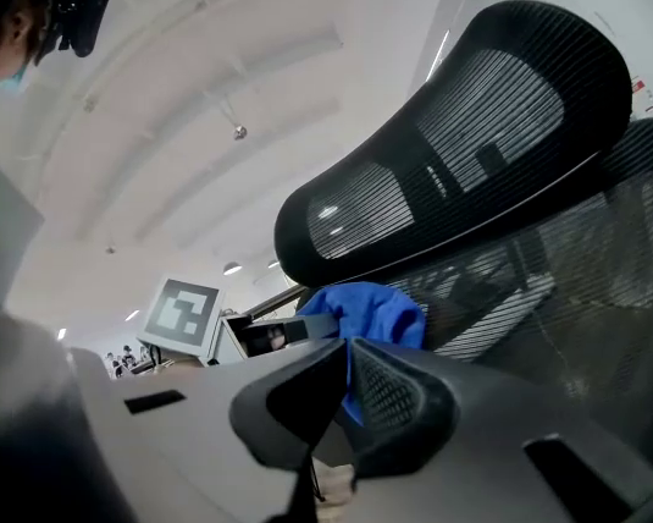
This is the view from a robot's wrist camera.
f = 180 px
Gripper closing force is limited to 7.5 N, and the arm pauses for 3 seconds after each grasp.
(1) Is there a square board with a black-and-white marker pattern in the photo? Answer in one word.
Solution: Yes
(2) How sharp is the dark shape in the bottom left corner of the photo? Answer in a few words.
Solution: Blurry and out of focus.
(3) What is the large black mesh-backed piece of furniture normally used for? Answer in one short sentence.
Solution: It is normally used for sitting on.
(4) how far the spot @ (x=363, y=310) from pixel (x=269, y=226)
A rough figure will do. Answer in a sentence.
Solution: The real-world distance between the spot @ (x=363, y=310) and pixel (x=269, y=226) is approximately 6.0 m.
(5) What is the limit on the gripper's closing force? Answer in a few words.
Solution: 7.5 N
